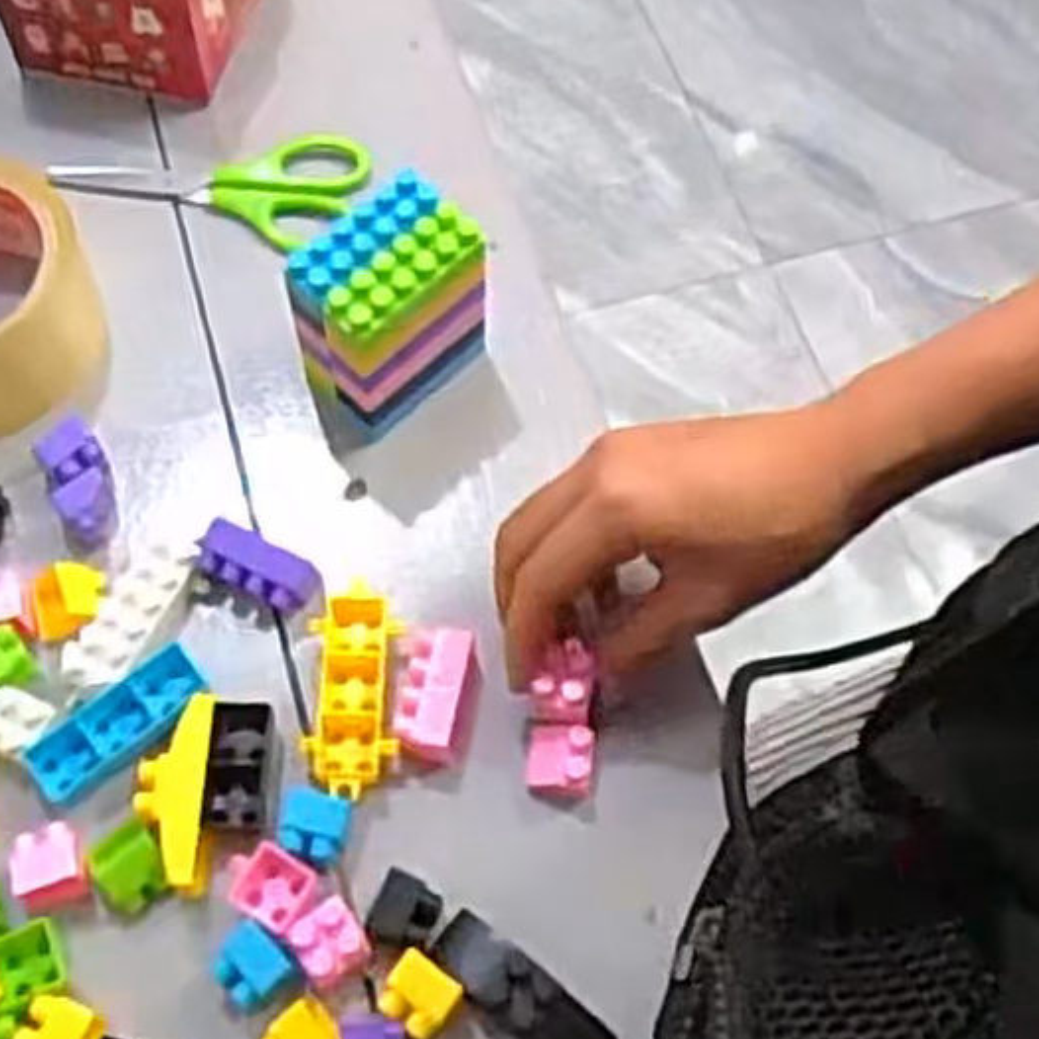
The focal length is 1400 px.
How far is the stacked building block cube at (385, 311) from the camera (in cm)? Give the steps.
Edge pixels: (305, 374), (480, 229)
True size parallel to the image plane: about 8.1 cm
Size in pixels = sqrt((480 - 305)^2 + (374 - 229)^2) = 227 px
Distance from the camera = focal length * true size / size in pixels = 1400 * 8.1 / 227 = 50.0 cm
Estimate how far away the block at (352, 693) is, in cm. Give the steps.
Edge pixels: (358, 584), (356, 802)
True size parallel to the image plane: about 7.1 cm
Size in pixels = sqrt((358 - 356)^2 + (802 - 584)^2) = 218 px
Distance from the camera = focal length * true size / size in pixels = 1400 * 7.1 / 218 = 45.6 cm
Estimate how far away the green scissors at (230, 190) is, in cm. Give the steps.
Edge pixels: (54, 186), (364, 146)
True size parallel to the image plane: about 12.8 cm
Size in pixels = sqrt((364 - 54)^2 + (186 - 146)^2) = 313 px
Distance from the camera = focal length * true size / size in pixels = 1400 * 12.8 / 313 = 57.3 cm
